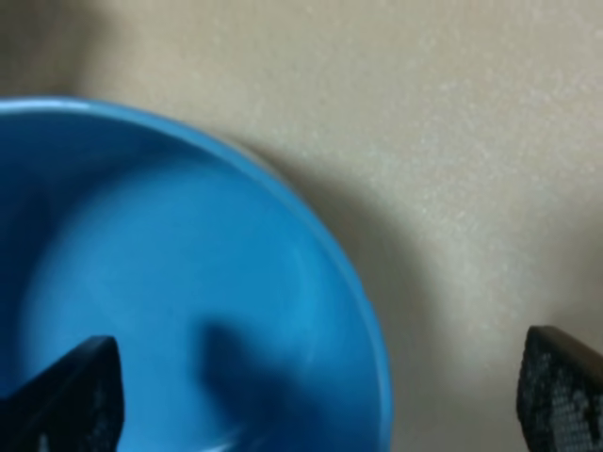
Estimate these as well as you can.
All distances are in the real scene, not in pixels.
**What is the Euclidean distance between pixel [233, 225] and pixel [70, 162]? Roughly is fine. Say it as you would aloud.**
four centimetres

**Taking pixel [21, 413] as the reference, how far behind it is pixel [486, 219] in depth? Roughly is fine. Say it as you would aloud.**
six centimetres

**How much distance separates the camera from pixel [70, 162]? Roughly is fine. Say it as you would aloud.**
thirteen centimetres

**What's the as-the-crow-flies distance from pixel [475, 226] to pixel [21, 413]? Roughly is fine. Say it as you would aloud.**
eleven centimetres

**Give me the range from the camera to pixel [426, 88]. Roughly is fine. Say it as you would aloud.**
fourteen centimetres

**How far is pixel [475, 226] from me, looking through this camera? Roughly is fine. Say it as you would aloud.**
fifteen centimetres

